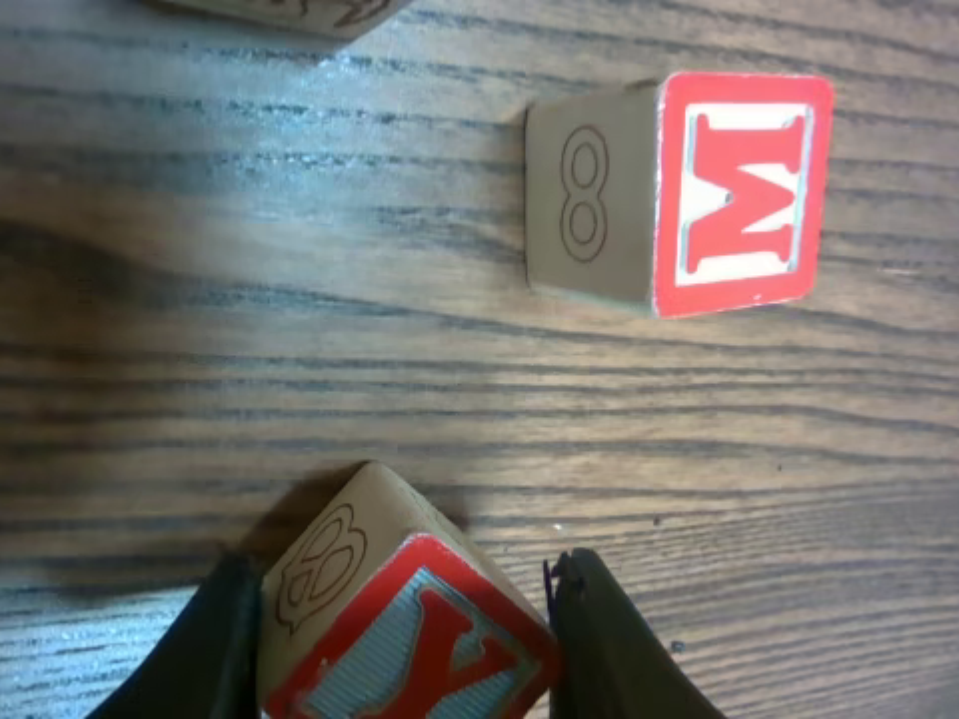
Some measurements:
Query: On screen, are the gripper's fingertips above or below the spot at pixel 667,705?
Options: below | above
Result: above
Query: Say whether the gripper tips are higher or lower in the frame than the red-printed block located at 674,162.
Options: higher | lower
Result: lower
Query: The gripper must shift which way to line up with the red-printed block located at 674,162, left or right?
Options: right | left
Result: right
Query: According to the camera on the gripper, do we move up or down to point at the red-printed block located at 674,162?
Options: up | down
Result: up
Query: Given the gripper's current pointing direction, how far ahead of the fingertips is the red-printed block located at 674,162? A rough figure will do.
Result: 13 mm.
